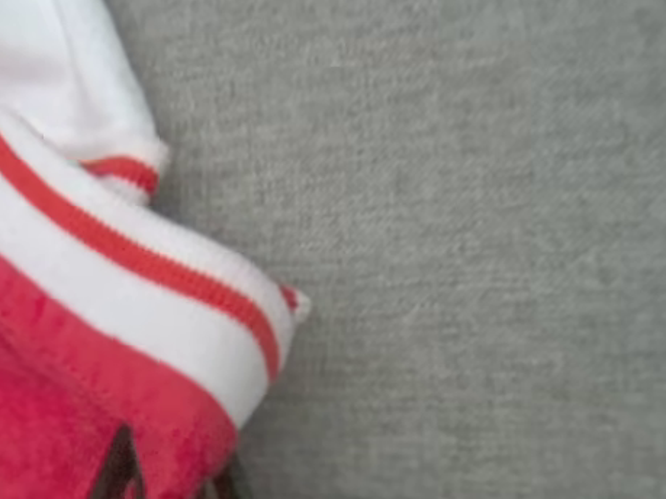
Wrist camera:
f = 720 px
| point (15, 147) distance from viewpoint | 10 cm |
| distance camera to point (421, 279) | 10 cm |
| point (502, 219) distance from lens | 10 cm |
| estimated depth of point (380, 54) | 11 cm |
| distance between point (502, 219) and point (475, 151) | 1 cm |
